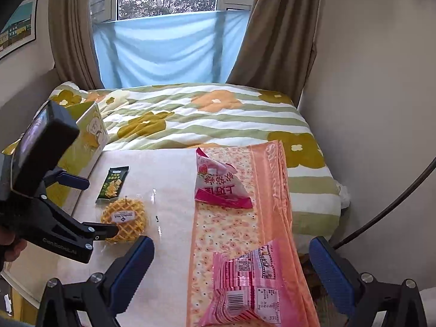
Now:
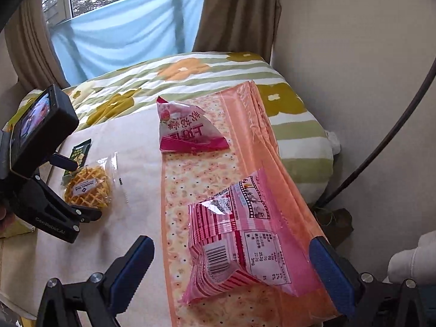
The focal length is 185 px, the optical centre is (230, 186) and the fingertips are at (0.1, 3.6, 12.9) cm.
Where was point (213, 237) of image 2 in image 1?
[235, 287]
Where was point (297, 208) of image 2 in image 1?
[296, 275]
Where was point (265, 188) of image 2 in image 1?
[275, 256]
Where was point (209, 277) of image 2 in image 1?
[227, 312]
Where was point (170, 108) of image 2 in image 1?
[208, 162]
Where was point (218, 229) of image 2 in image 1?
[239, 282]
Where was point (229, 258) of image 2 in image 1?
[244, 303]
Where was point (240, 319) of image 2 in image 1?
out of view
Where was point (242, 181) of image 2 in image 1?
[260, 249]
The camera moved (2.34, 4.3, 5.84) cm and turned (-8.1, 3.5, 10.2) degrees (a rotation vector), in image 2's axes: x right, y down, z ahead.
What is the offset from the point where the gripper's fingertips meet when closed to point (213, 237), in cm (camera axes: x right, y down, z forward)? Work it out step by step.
In image 1: (235, 287)
Lens distortion: too large to triangulate
Depth by eye: about 12.6 cm
Right of the camera = (x - centre x) * depth / focal length = (213 - 230) * 12.6 / 185 = -1.2 cm
Down from the camera = (y - centre y) * depth / focal length = (237 - 186) * 12.6 / 185 = 3.5 cm
Offset = (right, down, depth) - fingertips = (-1.2, 3.5, 12.6) - (0.1, 3.6, 12.9) = (-1.3, -0.1, -0.3) cm
Would the fingertips close on that exact spot? yes
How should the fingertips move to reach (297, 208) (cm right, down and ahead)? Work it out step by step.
In image 1: (296, 275)
Lens distortion: too large to triangulate
Depth by eye: about 14.0 cm
Right of the camera: about 5.3 cm
Down from the camera: about 1.8 cm
Offset = (right, down, depth) - fingertips = (5.3, 1.8, 14.0) - (0.1, 3.6, 12.9) = (5.2, -1.8, 1.1) cm
Would the fingertips close on that exact spot? no
